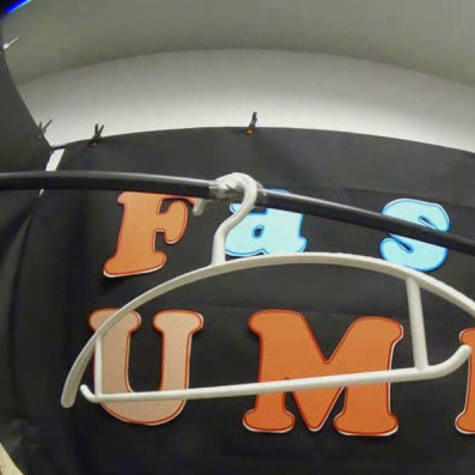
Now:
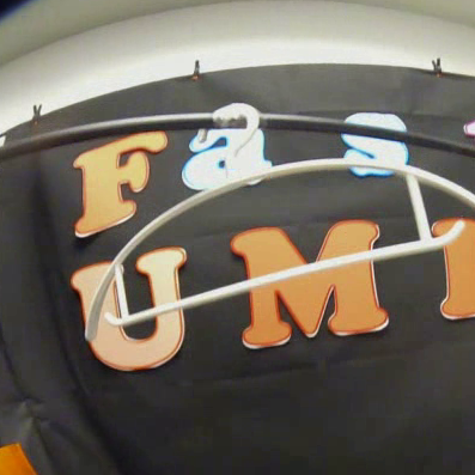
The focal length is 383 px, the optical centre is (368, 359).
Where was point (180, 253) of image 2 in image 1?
[197, 318]
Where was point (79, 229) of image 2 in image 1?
[108, 268]
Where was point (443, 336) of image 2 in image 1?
[452, 450]
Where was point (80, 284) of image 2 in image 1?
[96, 324]
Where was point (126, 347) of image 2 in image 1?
[126, 399]
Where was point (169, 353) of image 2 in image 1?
[168, 416]
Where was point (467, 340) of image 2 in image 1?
out of view
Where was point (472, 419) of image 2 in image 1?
out of view
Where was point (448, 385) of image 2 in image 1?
out of view
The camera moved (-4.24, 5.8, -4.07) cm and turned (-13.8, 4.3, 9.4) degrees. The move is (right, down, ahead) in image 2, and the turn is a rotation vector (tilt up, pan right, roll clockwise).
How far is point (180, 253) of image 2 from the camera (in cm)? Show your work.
In image 1: (197, 318)
Lens distortion: too large to triangulate
Depth by eye ≈ 85.3 cm
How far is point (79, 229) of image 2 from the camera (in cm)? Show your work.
In image 1: (108, 268)
Lens distortion: too large to triangulate
Depth by eye ≈ 73.8 cm
